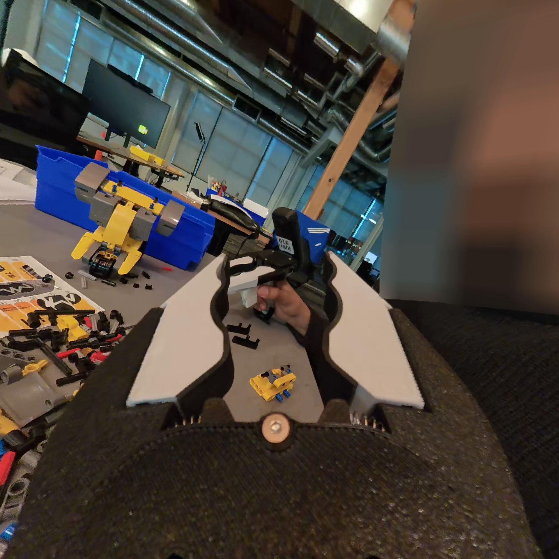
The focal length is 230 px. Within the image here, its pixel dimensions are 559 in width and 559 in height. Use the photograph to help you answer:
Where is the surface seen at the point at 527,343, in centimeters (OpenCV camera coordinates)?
(21.8, 5.6, 20.6)

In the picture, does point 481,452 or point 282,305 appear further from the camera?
point 282,305

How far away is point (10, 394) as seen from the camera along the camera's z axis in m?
0.153

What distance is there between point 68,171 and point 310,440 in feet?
1.745

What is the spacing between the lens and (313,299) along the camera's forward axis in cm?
386.0

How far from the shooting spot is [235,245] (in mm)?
4690

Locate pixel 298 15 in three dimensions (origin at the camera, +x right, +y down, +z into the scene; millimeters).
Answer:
(231, -3249, 2890)

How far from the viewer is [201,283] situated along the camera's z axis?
105 mm

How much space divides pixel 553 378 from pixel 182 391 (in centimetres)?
27.3

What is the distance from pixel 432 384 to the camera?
0.214ft

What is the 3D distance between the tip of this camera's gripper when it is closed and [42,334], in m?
0.216

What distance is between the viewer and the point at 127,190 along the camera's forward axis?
0.335 meters

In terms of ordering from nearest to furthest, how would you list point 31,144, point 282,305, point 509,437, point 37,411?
point 37,411, point 509,437, point 282,305, point 31,144

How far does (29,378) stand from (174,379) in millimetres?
180

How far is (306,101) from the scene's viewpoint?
3984 millimetres

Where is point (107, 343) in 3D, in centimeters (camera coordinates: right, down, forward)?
(-16.5, 6.1, 22.5)

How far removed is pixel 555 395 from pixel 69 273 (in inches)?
19.27

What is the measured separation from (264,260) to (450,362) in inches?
11.11

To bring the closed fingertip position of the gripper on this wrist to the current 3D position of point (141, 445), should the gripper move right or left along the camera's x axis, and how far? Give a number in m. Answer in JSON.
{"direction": "left", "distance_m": 0.031}

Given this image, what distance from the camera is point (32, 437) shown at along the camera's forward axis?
0.139 meters

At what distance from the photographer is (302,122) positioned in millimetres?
4792

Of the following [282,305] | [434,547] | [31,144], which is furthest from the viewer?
[31,144]

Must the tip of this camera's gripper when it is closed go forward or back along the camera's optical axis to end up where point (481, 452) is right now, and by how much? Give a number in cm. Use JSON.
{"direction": "back", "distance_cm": 10.1}

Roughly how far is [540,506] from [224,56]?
5.945 m

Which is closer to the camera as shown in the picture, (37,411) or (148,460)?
(148,460)

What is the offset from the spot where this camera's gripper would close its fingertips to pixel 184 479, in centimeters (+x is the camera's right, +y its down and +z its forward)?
(-1.8, 5.2, -10.8)
